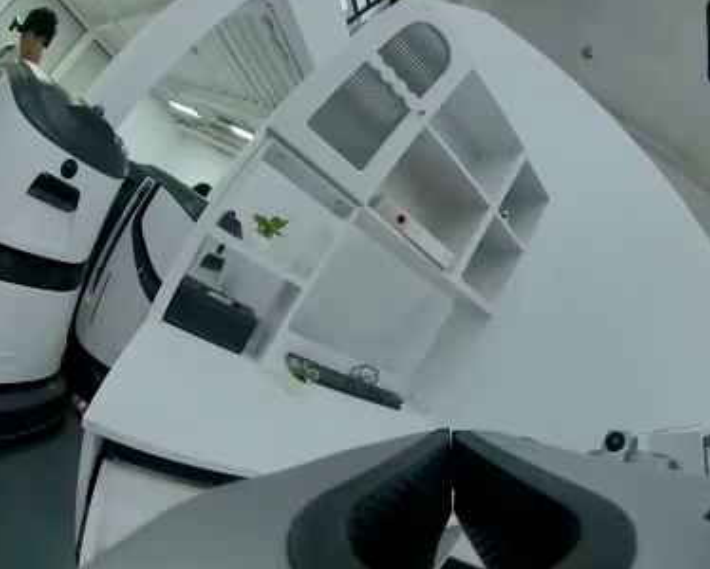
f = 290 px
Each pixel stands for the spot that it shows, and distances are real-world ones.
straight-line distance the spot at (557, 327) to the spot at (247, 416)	1288 mm
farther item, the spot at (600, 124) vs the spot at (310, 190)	the spot at (600, 124)
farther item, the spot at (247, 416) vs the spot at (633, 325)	the spot at (633, 325)
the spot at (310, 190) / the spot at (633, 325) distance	1592 mm
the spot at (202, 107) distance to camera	4439 mm
